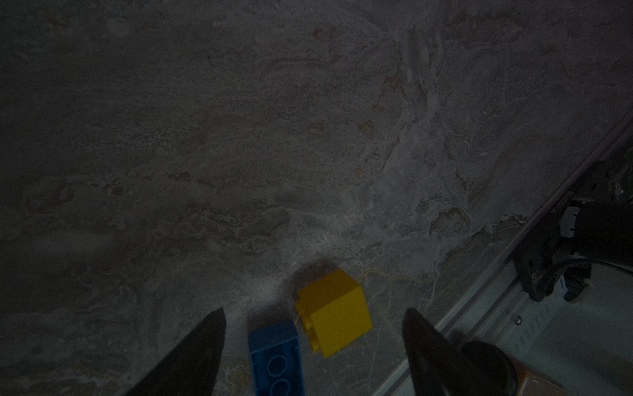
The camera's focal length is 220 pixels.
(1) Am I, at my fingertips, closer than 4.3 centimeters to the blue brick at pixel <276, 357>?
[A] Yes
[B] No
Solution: B
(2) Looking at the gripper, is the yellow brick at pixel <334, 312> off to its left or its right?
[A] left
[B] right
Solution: B
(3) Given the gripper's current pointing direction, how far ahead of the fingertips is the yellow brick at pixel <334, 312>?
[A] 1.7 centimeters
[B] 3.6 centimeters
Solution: B
